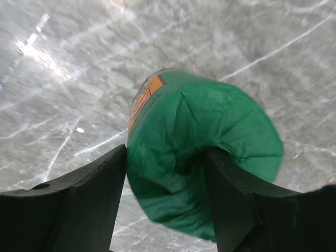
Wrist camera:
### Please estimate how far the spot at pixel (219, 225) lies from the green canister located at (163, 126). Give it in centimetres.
roughly 6.0 cm

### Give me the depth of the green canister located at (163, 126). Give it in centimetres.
roughly 12.3 cm

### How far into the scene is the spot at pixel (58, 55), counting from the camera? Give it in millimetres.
roughly 199 mm

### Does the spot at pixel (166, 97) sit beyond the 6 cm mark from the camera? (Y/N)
Y

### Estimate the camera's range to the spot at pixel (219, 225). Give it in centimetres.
roughly 9.6 cm

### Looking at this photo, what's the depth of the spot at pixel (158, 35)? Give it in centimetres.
roughly 20.7 cm

